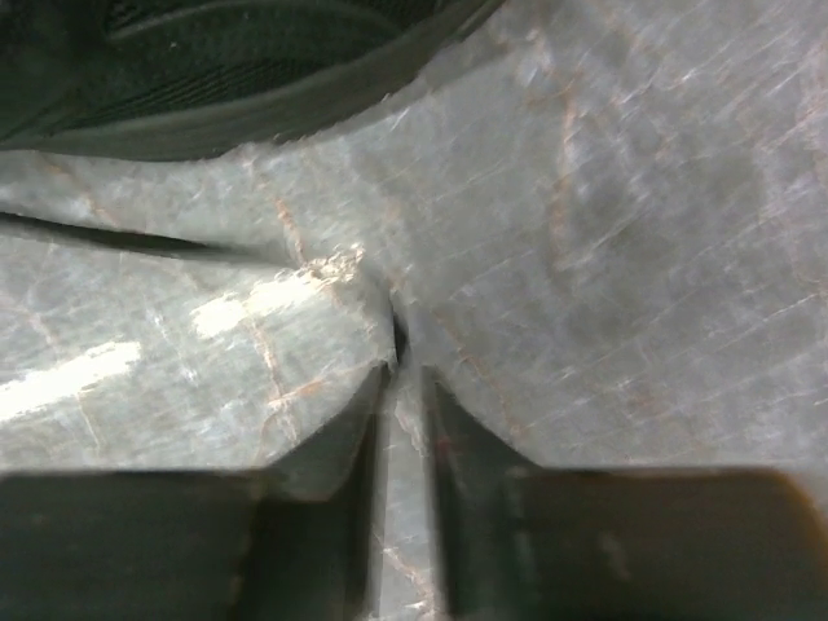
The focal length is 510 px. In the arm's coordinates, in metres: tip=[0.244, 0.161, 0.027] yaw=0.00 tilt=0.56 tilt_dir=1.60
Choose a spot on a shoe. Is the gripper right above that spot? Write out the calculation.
Shoe: pixel (157, 80)
Going straight down, the gripper lands at: (406, 358)
Offset right in the image ≈ -0.046 m
Offset up in the image ≈ 0.079 m
Image right, in the arm's axes = (cos(yaw), sin(yaw)) = (cos(0.00), sin(0.00)) = (1.000, 0.000)
Image up, in the arm's axes = (-sin(yaw), cos(yaw)) = (0.000, 1.000)
Move = offset right × image right + offset up × image up = -0.046 × (1.000, 0.000) + 0.079 × (0.000, 1.000) = (-0.046, 0.079) m
Goal = tip + move = (0.244, 0.161) + (-0.046, 0.079) = (0.198, 0.240) m
Distance to move = √((-0.046)² + 0.079²) = 0.091 m
Lined up (within 0.02 m)? 0.091 ≥ 0.02, so no
